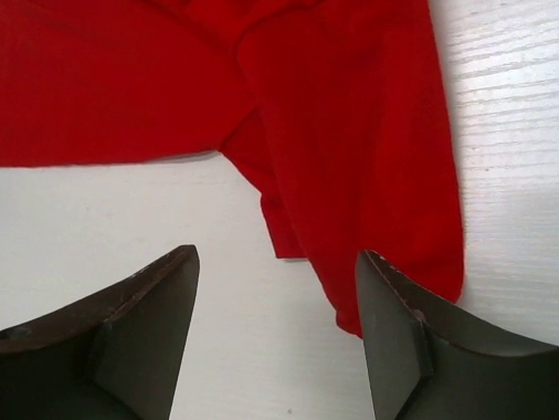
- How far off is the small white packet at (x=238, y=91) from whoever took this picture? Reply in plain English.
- This image doesn't seem to have a small white packet in it.
- Does the spot at pixel (x=240, y=370) sit beyond the 550 millimetres mark from the camera? Yes or no?
- no
- Please tell me the depth of the spot at pixel (x=481, y=143) as seen from the camera. Reply in plain English.
- From the look of it, the spot at pixel (x=481, y=143) is 183 millimetres from the camera.
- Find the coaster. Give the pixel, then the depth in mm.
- I can't find the coaster in this picture.
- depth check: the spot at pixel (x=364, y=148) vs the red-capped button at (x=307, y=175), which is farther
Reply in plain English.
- I can't tell, because I don't see any red-capped button.
